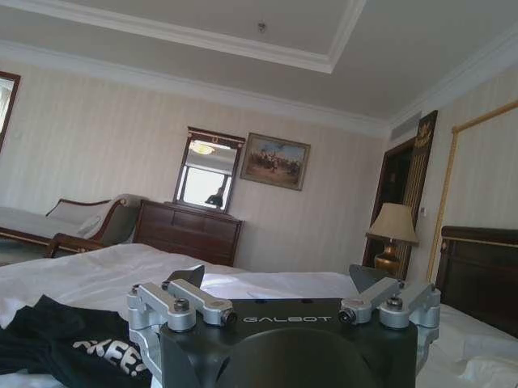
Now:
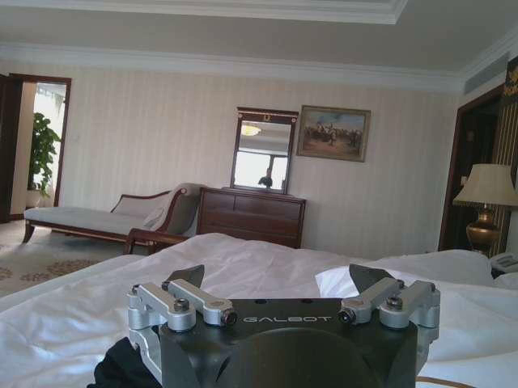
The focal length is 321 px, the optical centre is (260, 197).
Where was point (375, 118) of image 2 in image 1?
[314, 152]
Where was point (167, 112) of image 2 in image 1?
[117, 123]
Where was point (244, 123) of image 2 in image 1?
[193, 142]
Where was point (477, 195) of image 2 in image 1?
[384, 230]
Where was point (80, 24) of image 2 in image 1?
[36, 26]
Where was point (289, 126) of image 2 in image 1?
[235, 150]
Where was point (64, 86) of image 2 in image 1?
[12, 82]
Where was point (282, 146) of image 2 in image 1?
[226, 168]
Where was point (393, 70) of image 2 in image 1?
[333, 112]
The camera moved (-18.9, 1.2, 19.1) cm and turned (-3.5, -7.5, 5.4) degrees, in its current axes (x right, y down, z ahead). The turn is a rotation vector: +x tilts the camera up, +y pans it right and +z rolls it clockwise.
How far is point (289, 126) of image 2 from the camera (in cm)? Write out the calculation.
Match in image 1: (235, 150)
Lens distortion: small
Without the rotation = (235, 150) rotated by (3.5, 7.5, -5.4) degrees = (272, 131)
Shift in x = 272 − 289 = -17 px
Pixels from centre = 272 − 260 = 12 px
Depth = (focal length × move right − pixels from centre × move ahead) / shift = (321 × (-18.9) − 12 × 19.1) / (-17) = (-6066.9 − 229.2) / (-17) = -6296.1 / (-17) = 370.4 cm
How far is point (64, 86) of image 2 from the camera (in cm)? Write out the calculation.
Match in image 1: (12, 82)
Lens distortion: small
Without the rotation = (12, 82) rotated by (3.5, 7.5, -5.4) degrees = (59, 91)
Shift in x = 59 − 64 = -5 px, too small to triangulate
Depth ≈ 413.1 cm
